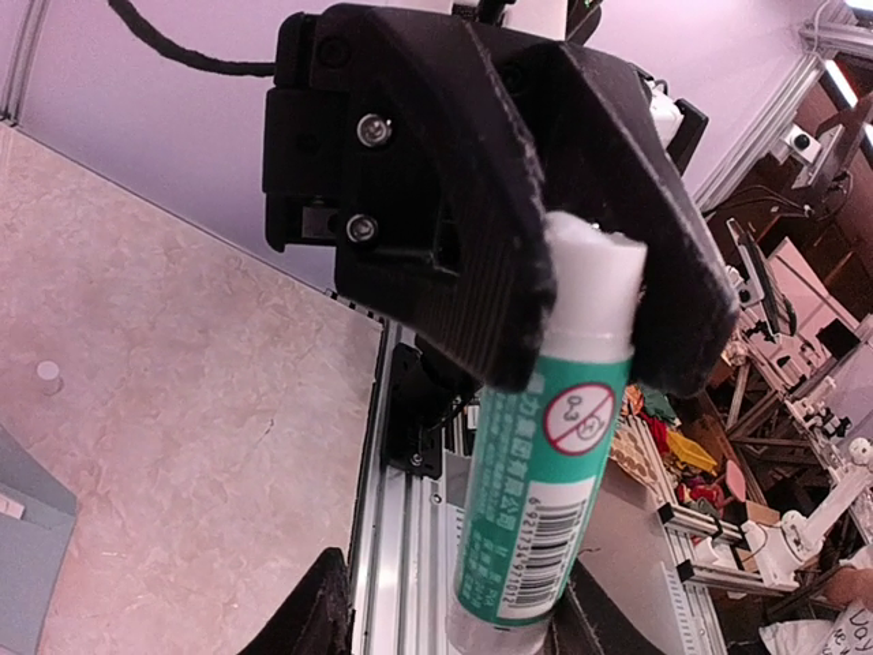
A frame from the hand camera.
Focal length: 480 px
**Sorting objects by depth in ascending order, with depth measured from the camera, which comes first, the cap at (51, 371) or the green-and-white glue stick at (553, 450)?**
the green-and-white glue stick

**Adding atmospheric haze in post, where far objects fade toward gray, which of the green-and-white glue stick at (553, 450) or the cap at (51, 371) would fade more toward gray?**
the cap

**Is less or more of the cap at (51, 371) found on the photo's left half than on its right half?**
more

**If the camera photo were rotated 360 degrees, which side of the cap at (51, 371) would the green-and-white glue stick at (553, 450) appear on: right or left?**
right

